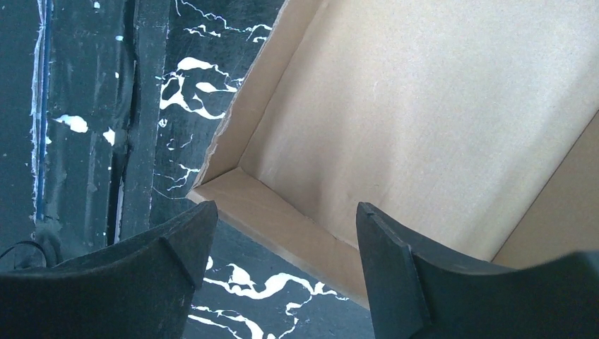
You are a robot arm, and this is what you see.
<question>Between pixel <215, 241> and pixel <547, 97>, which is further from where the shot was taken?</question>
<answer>Pixel <215, 241></answer>
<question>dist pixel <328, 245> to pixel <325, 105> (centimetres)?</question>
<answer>9.1 cm</answer>
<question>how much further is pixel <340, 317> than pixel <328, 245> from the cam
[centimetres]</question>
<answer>3.1 cm</answer>
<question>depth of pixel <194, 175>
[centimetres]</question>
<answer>22.5 cm</answer>
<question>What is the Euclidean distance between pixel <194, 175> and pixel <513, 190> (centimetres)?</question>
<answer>21.4 cm</answer>
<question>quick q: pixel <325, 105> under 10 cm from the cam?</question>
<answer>No</answer>
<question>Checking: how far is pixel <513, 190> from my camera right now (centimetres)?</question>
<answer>19.0 cm</answer>
